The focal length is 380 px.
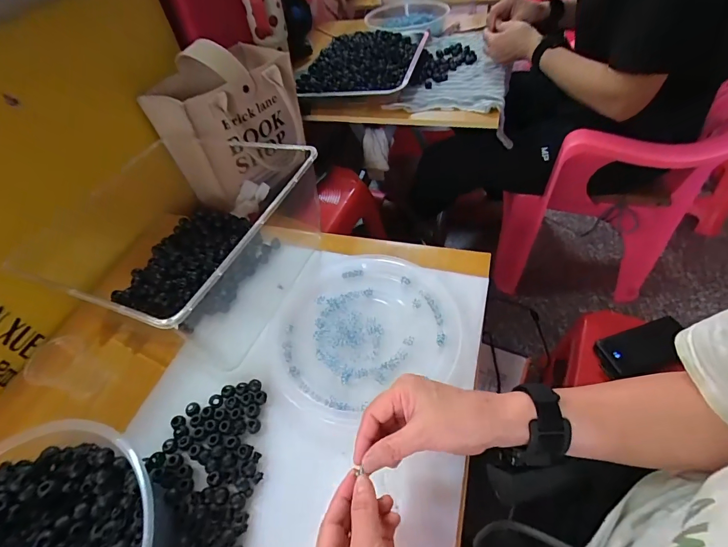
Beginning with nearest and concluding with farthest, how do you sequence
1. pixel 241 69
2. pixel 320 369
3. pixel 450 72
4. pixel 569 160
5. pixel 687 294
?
pixel 320 369
pixel 241 69
pixel 569 160
pixel 450 72
pixel 687 294

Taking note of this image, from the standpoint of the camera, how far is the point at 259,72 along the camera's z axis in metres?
0.68

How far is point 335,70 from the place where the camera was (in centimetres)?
81.8

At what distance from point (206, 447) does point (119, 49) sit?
0.75 m

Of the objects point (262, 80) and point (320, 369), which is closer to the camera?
point (320, 369)

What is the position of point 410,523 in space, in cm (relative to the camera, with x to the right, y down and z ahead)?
(4.6, 24.5, 37.4)

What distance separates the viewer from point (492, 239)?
1.25 meters

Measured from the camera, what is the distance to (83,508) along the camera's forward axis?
1.206 feet

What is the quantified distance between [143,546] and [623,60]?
0.94 meters

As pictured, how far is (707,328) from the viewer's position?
32.1 cm

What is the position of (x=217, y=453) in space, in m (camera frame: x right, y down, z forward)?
(-0.165, 0.202, 0.426)

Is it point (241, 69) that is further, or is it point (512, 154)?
point (512, 154)

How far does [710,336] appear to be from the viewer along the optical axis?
0.31 m

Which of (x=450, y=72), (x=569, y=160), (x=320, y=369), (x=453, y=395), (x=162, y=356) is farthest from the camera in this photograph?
(x=450, y=72)

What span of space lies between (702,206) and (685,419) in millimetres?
1209

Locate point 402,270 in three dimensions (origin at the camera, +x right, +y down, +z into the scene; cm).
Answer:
(5.7, -0.4, 56.3)

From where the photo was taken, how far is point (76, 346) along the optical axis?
1.686ft

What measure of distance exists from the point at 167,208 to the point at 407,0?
2.793ft

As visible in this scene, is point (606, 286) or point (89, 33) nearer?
point (89, 33)

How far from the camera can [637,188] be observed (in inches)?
32.09

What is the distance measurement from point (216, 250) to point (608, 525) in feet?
2.02

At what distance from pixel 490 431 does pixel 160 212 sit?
2.315 ft

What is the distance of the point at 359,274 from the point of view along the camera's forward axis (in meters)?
0.58
